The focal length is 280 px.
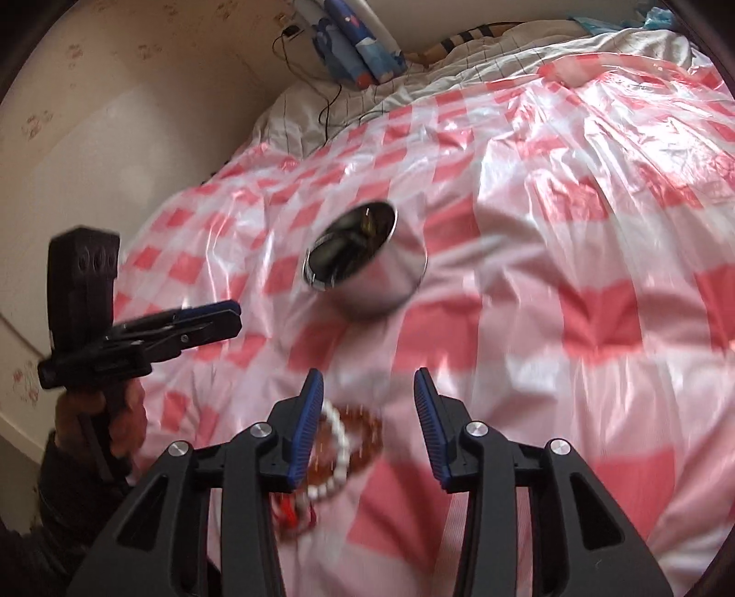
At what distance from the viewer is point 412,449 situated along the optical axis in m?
0.13

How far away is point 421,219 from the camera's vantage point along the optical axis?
256mm

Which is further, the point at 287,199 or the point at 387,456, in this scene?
the point at 287,199

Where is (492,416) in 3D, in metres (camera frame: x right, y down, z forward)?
(0.058, 0.051, 0.117)

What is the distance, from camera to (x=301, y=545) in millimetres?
122

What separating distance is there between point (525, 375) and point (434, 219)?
17.1cm

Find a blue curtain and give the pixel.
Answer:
(359, 41)

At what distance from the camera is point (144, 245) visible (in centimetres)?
41.4

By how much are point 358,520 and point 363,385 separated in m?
0.09

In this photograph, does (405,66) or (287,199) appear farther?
(405,66)

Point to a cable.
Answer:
(324, 119)

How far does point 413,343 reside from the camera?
0.18 m

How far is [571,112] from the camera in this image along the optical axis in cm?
22.3

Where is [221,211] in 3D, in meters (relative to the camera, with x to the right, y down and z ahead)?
(-0.286, -0.188, 0.472)

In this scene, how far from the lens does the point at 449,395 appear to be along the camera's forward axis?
144 millimetres

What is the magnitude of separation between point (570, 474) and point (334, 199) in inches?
15.79

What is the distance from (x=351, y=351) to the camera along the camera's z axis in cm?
20.9

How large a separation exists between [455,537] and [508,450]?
0.06 m

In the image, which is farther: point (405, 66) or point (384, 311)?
point (405, 66)
